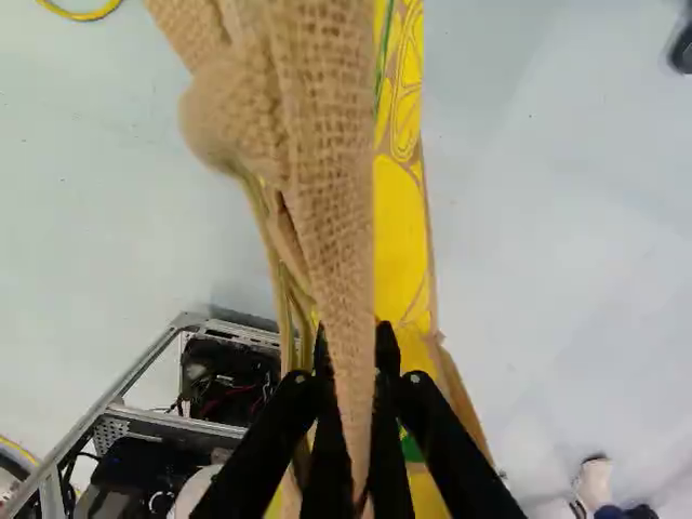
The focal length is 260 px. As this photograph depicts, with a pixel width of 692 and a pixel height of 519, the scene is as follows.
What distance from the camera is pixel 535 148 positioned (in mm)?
541

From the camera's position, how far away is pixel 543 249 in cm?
64.0

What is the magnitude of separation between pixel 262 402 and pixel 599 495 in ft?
4.707

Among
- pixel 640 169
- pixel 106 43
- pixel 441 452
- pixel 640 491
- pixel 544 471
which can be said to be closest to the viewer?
pixel 441 452

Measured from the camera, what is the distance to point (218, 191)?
0.567 metres

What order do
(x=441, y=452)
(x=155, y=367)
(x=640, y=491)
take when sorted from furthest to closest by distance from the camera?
(x=640, y=491), (x=155, y=367), (x=441, y=452)

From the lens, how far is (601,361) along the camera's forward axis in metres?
0.813

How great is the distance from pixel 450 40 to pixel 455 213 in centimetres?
32.1

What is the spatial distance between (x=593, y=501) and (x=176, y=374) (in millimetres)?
1682

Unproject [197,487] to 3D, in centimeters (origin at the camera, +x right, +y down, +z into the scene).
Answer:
(-21.1, 28.9, 33.7)

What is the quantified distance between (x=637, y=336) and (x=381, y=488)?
43.68 inches

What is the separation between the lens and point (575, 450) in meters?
1.028

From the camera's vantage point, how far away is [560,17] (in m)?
0.446

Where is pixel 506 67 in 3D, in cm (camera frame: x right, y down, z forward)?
(28.4, -38.1, 48.0)

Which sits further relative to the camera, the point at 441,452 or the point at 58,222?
the point at 58,222

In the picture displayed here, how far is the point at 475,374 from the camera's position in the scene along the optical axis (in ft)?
2.688

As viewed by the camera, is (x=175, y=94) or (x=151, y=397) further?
(x=151, y=397)

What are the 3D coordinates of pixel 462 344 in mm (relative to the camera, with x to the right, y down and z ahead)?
(314, 220, 764)

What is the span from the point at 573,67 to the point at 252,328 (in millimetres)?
883

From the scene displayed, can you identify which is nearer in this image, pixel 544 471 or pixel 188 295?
pixel 188 295

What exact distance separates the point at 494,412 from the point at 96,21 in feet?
4.664

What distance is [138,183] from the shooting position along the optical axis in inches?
21.83

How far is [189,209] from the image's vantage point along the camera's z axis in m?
0.581
